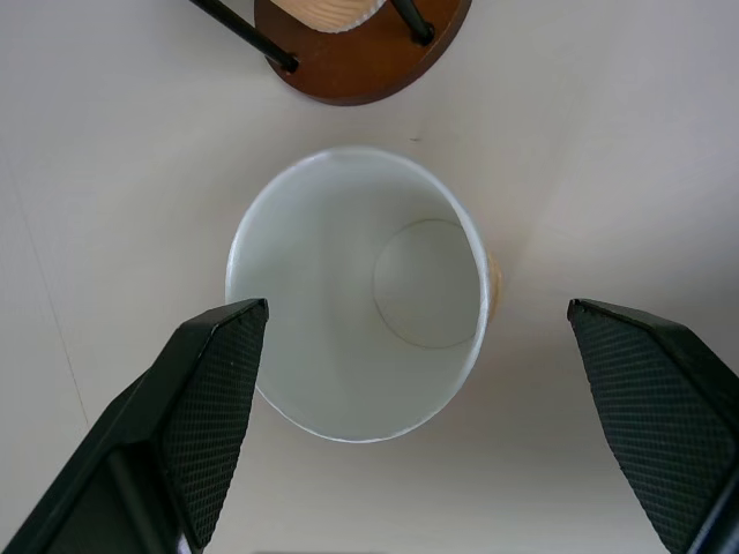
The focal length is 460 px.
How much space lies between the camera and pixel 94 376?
0.940ft

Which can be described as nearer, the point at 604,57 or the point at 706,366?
the point at 706,366

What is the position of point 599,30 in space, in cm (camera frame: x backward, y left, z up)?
(-16.4, -8.4, 9.2)

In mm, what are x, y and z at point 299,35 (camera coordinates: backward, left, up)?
(-205, 32, 112)

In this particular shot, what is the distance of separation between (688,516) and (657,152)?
0.439ft

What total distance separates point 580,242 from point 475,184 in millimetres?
46

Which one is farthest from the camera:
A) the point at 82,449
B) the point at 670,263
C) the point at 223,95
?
the point at 223,95

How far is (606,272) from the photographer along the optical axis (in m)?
0.166

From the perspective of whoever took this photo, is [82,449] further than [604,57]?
No

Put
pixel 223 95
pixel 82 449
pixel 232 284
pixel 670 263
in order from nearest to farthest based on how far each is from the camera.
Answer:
pixel 82 449
pixel 232 284
pixel 670 263
pixel 223 95

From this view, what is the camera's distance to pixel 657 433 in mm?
72

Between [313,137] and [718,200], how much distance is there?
0.527 ft

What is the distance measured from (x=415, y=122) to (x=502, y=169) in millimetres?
42

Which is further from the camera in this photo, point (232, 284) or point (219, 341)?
point (232, 284)

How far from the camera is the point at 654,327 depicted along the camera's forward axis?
76mm

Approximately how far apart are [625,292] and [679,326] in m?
0.096

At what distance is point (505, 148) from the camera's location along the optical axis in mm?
179

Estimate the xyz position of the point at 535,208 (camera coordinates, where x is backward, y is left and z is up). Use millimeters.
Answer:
(-176, -64, 28)

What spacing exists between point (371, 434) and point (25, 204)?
0.317m

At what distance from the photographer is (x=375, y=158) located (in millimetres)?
116

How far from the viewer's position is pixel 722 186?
0.151 metres

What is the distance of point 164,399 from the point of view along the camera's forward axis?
0.061 metres

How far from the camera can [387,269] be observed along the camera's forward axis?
0.197 metres
